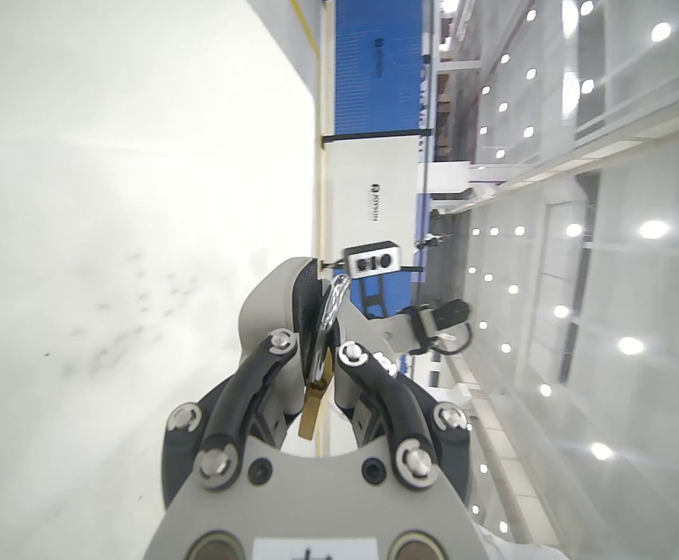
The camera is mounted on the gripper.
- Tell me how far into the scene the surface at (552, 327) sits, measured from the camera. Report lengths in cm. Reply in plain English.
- From where the picture was taken, the surface at (552, 327) is about 434.6 cm away.
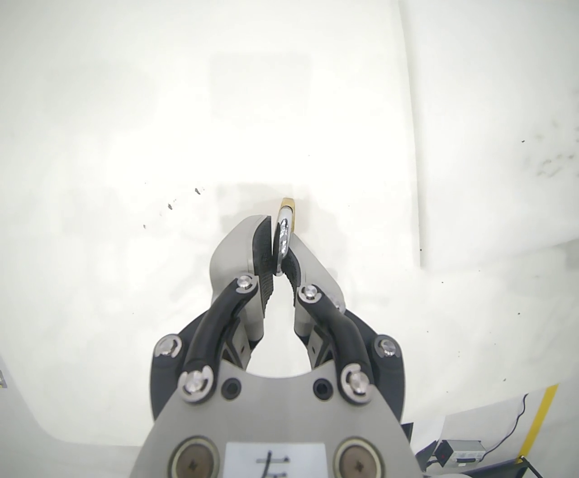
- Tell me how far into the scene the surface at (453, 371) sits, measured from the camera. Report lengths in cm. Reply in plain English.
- From where the picture was taken, the surface at (453, 371) is about 20.7 cm away.
